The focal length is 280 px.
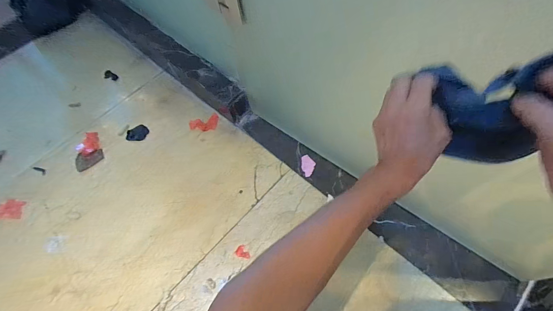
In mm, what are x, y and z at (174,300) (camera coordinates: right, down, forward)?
(-204, 290, 554)

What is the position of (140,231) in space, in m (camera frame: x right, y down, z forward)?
(-0.302, 0.169, 0.618)

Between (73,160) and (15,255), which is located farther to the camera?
(73,160)

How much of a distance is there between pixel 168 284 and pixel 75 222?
263mm

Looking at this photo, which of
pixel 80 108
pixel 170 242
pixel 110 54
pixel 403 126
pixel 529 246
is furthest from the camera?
pixel 110 54

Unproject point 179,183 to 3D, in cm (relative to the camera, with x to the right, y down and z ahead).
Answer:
(-25.1, 7.3, 72.0)

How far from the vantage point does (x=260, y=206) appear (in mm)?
659

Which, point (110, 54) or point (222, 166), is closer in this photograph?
point (222, 166)

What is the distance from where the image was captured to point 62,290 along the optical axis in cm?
53.0

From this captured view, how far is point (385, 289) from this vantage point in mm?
548

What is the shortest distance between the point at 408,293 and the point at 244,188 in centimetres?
41.7

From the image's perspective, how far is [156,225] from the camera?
0.634 metres

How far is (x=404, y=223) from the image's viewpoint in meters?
0.609

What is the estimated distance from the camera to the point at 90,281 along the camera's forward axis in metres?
0.562

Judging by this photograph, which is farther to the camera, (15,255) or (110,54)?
(110,54)

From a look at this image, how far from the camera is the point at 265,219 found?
25.12 inches

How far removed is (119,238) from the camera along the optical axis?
614mm

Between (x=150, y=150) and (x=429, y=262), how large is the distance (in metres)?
0.714

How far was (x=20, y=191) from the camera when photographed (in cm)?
58.5

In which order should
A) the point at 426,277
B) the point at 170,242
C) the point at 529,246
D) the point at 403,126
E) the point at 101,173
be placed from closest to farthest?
1. the point at 403,126
2. the point at 529,246
3. the point at 426,277
4. the point at 170,242
5. the point at 101,173

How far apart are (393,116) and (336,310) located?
406mm

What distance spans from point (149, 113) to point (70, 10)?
38.1cm

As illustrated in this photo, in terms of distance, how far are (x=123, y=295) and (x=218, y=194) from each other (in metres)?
0.283
